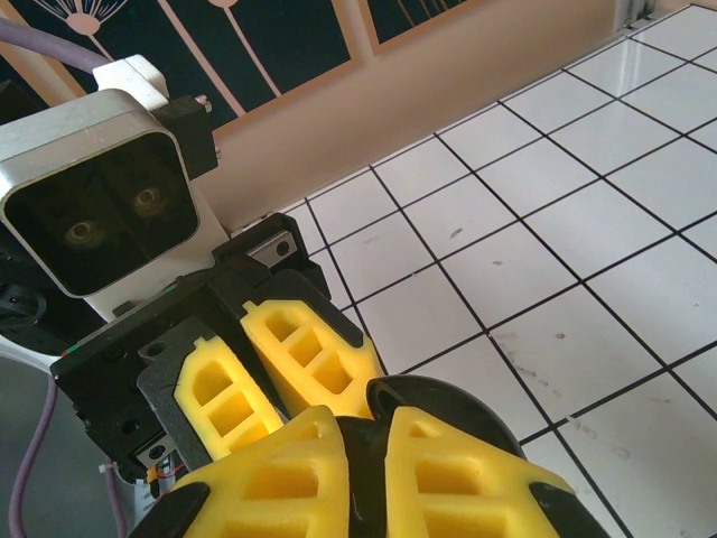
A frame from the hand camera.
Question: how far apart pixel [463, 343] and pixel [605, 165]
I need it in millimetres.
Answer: 264 millimetres

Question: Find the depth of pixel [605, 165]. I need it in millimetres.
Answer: 483 millimetres

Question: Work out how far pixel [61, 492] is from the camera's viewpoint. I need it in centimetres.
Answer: 44.1 centimetres

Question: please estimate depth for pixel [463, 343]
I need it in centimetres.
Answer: 41.0 centimetres

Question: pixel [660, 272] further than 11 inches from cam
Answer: yes

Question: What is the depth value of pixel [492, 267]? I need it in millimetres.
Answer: 449 millimetres

